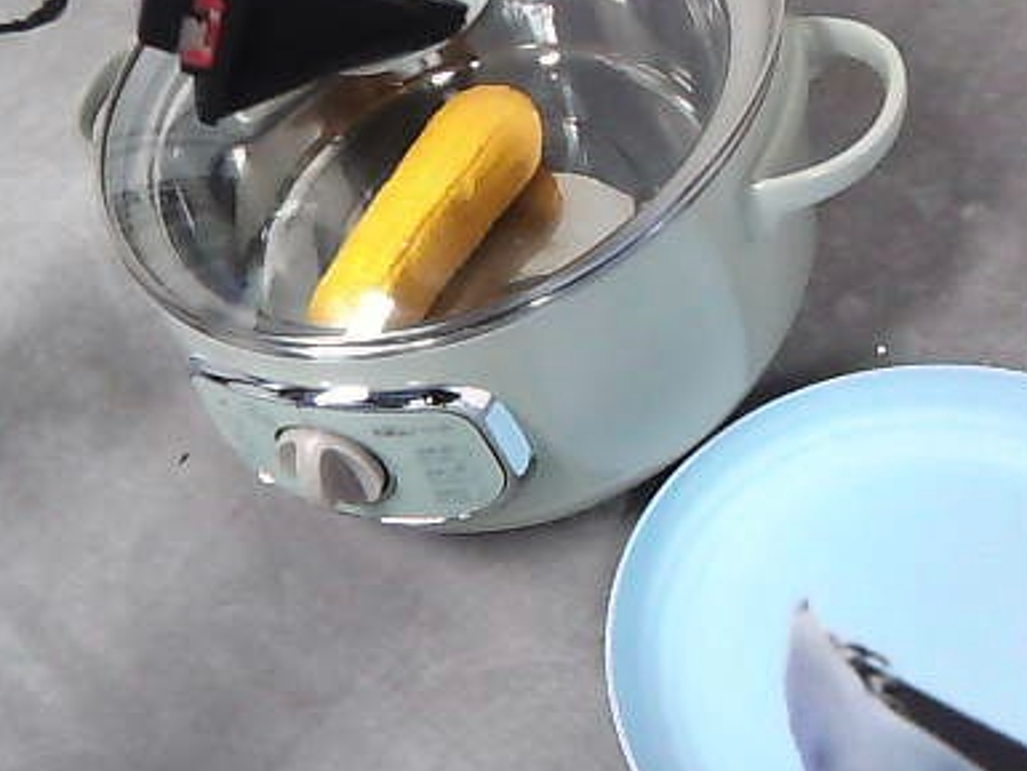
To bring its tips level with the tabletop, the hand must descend 28.3cm.
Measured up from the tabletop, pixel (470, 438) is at 9.5cm.
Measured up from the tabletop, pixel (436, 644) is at 0.0cm.
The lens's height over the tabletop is 40.3cm.
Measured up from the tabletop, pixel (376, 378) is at 12.1cm.
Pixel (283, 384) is 11.8cm above the tabletop.
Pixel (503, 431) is 9.2cm above the tabletop.
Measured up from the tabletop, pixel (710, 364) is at 6.3cm.
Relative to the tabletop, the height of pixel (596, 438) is 6.4cm.
